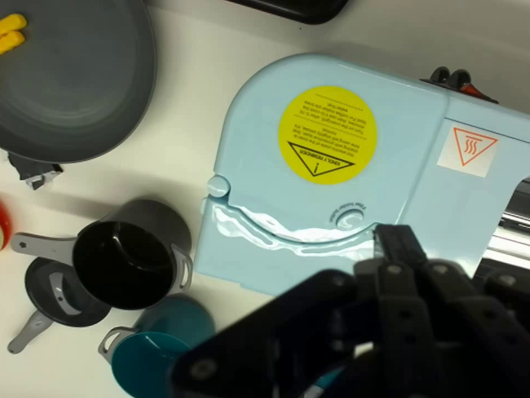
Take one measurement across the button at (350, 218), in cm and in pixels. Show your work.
Actual size ≈ 2.0 cm
Edges: (335, 224), (363, 215)
Apparent size = √((363 - 335)² + (224 - 215)²) = 29 px
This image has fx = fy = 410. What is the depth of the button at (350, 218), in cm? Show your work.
Depth = focal length · actual size / apparent size = 410 · 2.0 / 29 = 28.3 cm
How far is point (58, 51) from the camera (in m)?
0.449
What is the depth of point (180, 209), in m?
0.516
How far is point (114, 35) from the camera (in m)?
0.441
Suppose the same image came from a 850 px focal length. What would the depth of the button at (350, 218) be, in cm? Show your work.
Depth = focal length · actual size / apparent size = 850 · 2.0 / 29 = 58.6 cm
